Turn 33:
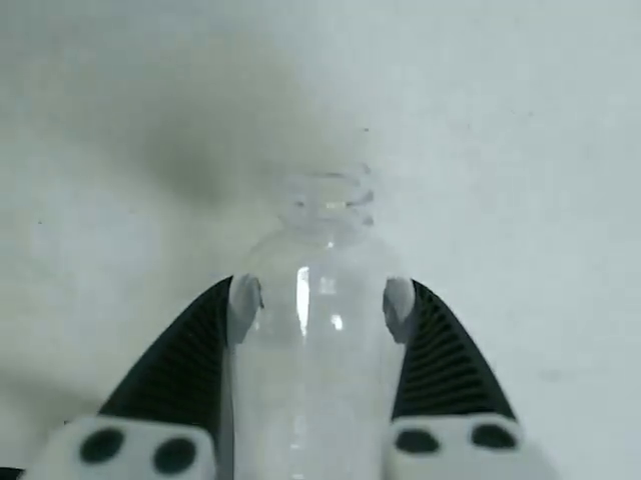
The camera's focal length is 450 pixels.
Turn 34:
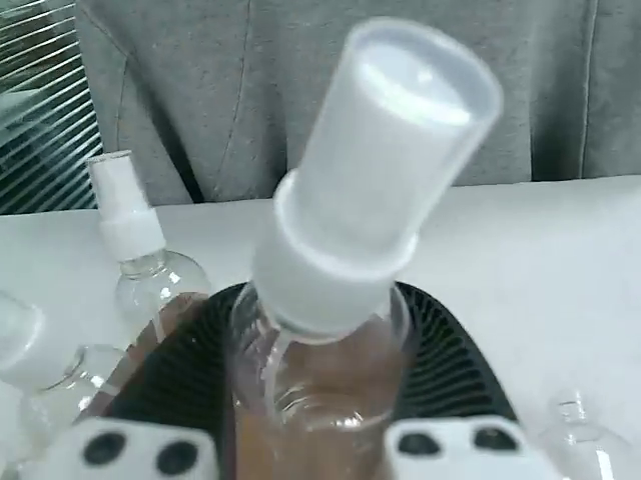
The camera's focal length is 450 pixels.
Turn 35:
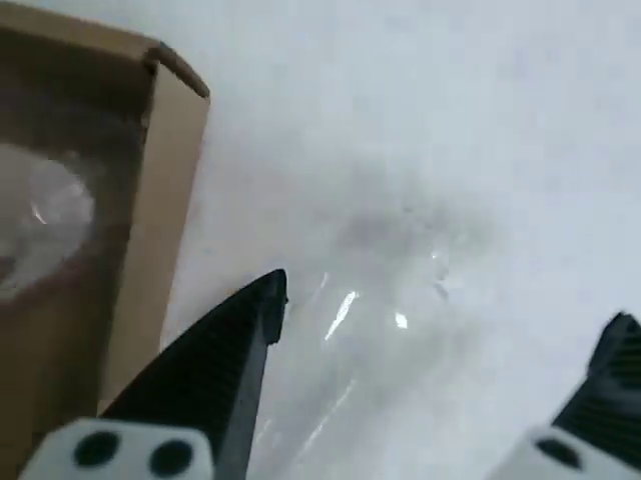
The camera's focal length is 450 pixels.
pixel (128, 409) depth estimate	84 mm
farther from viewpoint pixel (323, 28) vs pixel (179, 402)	pixel (323, 28)
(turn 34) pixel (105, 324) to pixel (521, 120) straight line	384 mm
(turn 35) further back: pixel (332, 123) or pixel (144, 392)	pixel (332, 123)
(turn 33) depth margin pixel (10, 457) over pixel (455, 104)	121 mm
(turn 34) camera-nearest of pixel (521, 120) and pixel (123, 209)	pixel (123, 209)
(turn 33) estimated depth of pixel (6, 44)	129 mm
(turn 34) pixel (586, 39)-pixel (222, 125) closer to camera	pixel (586, 39)
